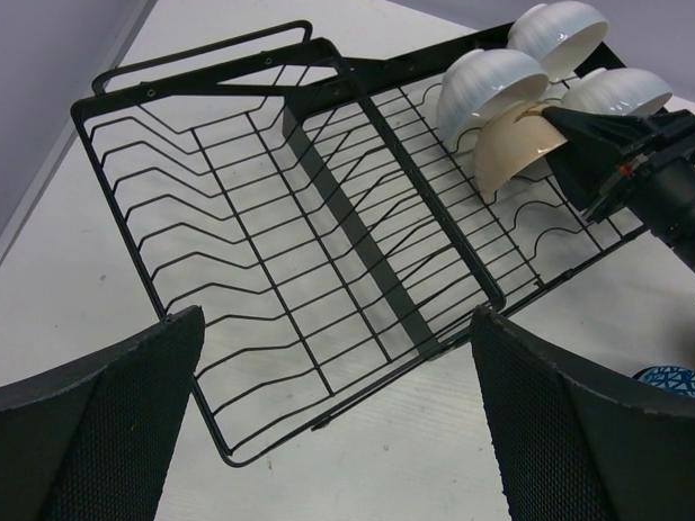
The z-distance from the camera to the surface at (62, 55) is 46 centimeters.
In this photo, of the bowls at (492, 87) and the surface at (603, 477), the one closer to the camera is the surface at (603, 477).
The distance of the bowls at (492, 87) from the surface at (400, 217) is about 15 centimeters.
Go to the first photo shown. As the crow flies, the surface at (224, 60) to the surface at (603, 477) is 54 centimeters.
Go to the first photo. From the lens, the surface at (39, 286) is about 38 centimeters away.
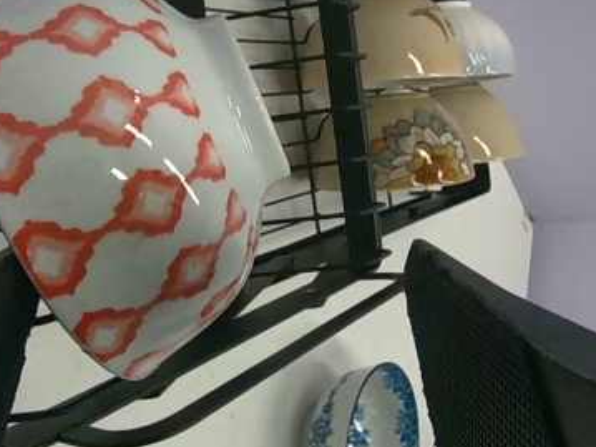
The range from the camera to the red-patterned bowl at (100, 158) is 13 centimeters.
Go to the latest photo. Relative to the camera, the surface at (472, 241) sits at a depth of 80 centimeters.
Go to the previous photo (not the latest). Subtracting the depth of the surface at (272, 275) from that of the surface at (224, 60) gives 9 centimeters.
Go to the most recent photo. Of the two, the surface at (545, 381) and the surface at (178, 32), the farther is the surface at (178, 32).
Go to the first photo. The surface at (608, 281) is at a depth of 47 centimeters.
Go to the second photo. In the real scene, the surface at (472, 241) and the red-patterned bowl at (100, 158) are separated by 71 centimeters, point to point.
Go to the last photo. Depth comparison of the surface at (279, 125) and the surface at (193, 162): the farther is the surface at (279, 125).
